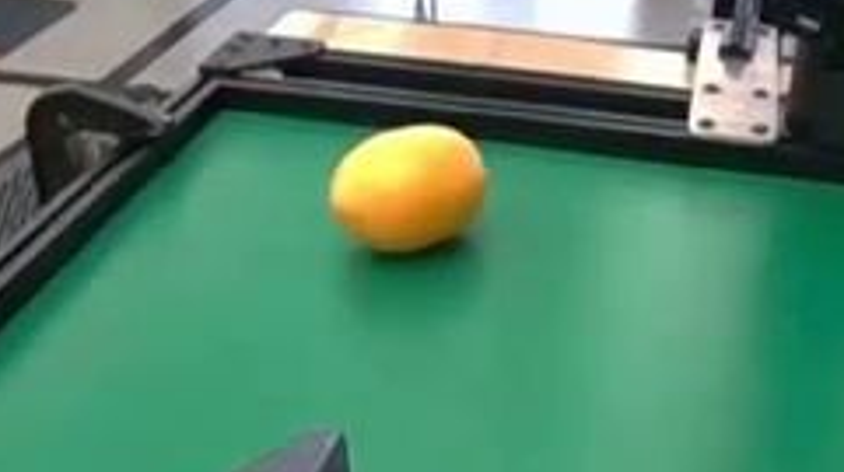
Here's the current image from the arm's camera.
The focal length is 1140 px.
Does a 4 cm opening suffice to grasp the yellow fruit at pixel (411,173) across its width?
No
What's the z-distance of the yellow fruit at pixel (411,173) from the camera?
In this image, the depth of the yellow fruit at pixel (411,173) is roughly 53.6 cm.
